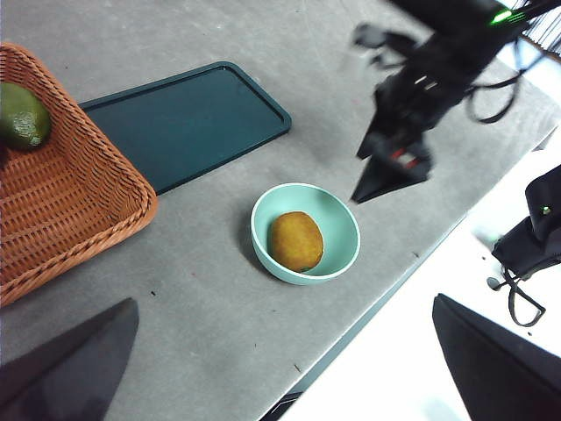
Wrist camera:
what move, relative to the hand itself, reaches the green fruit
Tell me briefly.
10.5 inches left, 0.7 inches up and 12.0 inches forward.
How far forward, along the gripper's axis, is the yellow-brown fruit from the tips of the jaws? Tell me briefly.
About 10.9 inches.
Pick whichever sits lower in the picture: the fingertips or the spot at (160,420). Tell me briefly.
The spot at (160,420) is lower in the picture.
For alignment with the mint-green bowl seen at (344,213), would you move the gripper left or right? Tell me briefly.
For the mint-green bowl, it's right.
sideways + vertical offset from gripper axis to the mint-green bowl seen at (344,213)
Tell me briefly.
Move 2.5 inches right and 3.5 inches down.
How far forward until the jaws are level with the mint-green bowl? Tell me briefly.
Around 12.5 inches to go.
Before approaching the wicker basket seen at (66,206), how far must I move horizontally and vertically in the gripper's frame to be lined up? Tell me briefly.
Move 9.0 inches left and 2.7 inches down.
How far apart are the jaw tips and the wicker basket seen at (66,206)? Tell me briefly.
Distance is 14.5 inches.
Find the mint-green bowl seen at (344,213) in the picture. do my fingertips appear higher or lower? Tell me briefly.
In the picture, the fingertips appear lower than the mint-green bowl seen at (344,213).
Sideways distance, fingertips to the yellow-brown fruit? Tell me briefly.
About 0.3 inches right.
